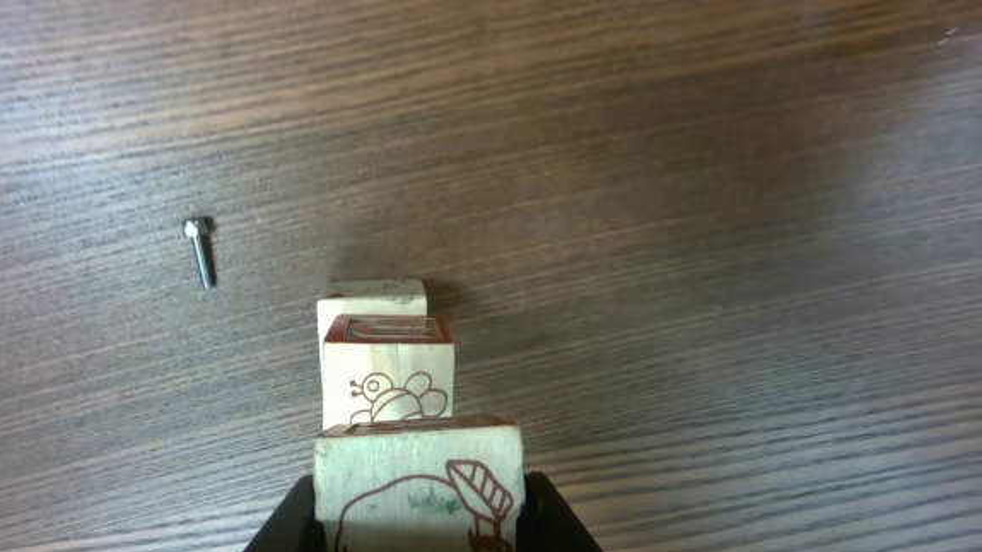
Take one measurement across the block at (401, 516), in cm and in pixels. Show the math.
Real size ≈ 2.9 cm
Edges: (316, 516), (516, 516)
Size in pixels = 516 − 316 = 200 px
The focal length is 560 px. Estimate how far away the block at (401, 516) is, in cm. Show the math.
Depth = focal length × real size ÷ size in pixels = 560 × 2.9 ÷ 200 = 8.1 cm
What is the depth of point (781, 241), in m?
0.189
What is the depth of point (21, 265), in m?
0.174
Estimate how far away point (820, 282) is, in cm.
19.3
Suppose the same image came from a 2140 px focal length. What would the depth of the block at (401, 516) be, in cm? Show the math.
Depth = focal length × real size ÷ size in pixels = 2140 × 2.9 ÷ 200 = 31.0 cm
